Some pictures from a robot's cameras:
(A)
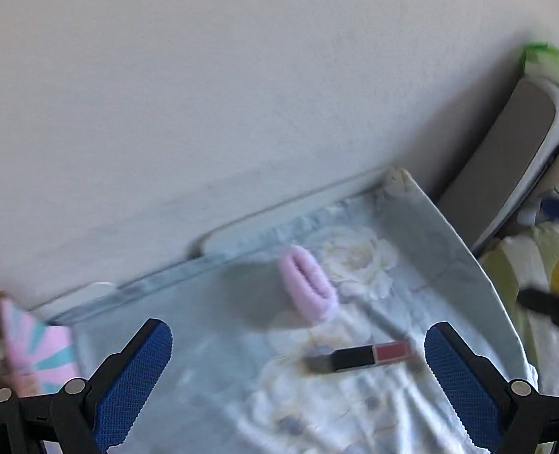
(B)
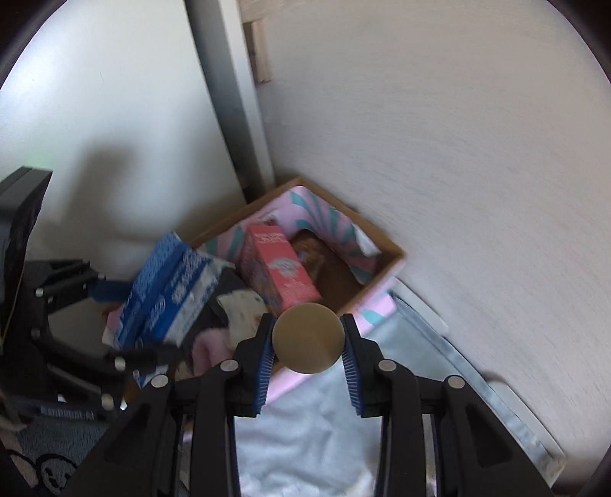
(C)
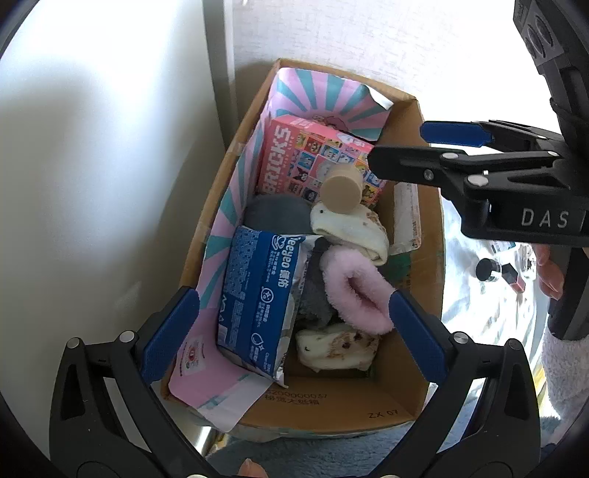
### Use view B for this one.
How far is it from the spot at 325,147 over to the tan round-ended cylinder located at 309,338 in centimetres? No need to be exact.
21 centimetres

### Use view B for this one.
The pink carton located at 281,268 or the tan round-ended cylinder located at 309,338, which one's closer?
the tan round-ended cylinder

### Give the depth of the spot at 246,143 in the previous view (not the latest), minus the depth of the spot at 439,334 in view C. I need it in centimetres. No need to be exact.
22 centimetres

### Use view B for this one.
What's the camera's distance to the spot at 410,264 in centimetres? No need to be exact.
24 centimetres

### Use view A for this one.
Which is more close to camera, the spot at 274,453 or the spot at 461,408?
the spot at 461,408

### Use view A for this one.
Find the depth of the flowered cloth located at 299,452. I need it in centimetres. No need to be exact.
22 centimetres

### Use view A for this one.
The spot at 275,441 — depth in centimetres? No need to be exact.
23 centimetres

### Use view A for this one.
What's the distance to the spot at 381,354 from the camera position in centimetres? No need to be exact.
28 centimetres

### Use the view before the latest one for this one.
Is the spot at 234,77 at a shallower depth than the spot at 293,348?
no

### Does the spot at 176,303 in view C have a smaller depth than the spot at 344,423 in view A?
yes

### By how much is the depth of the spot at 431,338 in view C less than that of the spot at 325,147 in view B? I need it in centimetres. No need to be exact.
17 centimetres

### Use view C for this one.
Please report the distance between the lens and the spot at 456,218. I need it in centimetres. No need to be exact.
29 centimetres

